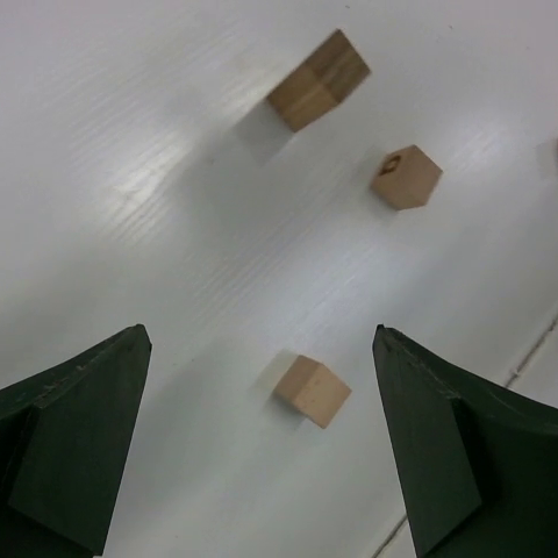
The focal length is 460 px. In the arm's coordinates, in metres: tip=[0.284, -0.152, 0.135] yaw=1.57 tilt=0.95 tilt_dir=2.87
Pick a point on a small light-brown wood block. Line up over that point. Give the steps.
Small light-brown wood block: at (313, 390)
Going straight down, the gripper lands at: (190, 316)
Error right in the picture: about 0.070 m
Error up in the picture: about -0.045 m
Picture right, in the arm's axes = (cos(yaw), sin(yaw)) = (cos(1.57), sin(1.57)) = (0.001, 1.000)
Picture up, in the arm's axes = (-sin(yaw), cos(yaw)) = (-1.000, 0.001)
Move = error right * picture right + error up * picture up = 0.070 * (0.001, 1.000) + (-0.045) * (-1.000, 0.001) = (0.045, 0.070) m
Target = tip + move = (0.284, -0.152) + (0.045, 0.070) = (0.329, -0.082) m
Length of the move = sqrt(0.045^2 + 0.070^2) = 0.083 m
Lined up before moving (within 0.02 m)? 0.083 >= 0.02, so no
